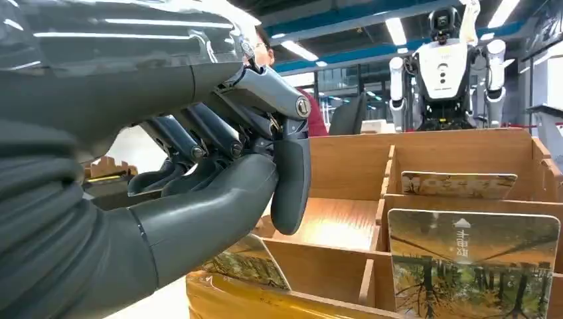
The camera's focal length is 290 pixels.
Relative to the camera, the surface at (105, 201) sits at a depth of 52.3 cm.
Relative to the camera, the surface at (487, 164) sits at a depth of 21.0 cm.
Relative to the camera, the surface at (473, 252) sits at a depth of 10.3 cm.
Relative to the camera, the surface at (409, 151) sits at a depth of 23.0 cm.
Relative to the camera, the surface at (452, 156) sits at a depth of 21.8 cm.
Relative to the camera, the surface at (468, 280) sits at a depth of 10.8 cm.
